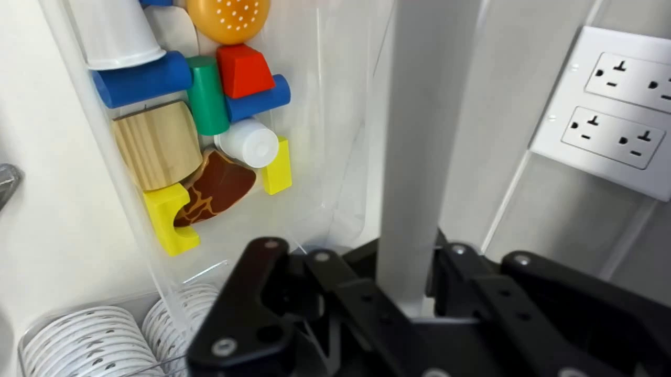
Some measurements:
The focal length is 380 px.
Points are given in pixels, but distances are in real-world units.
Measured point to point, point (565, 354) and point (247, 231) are 40.0cm apart.
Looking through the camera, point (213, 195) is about 37.5cm away.
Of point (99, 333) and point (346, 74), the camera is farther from point (346, 74).
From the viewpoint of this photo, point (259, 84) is 32.9cm away.
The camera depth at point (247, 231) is 44.5cm.
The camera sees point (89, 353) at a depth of 31.3cm.
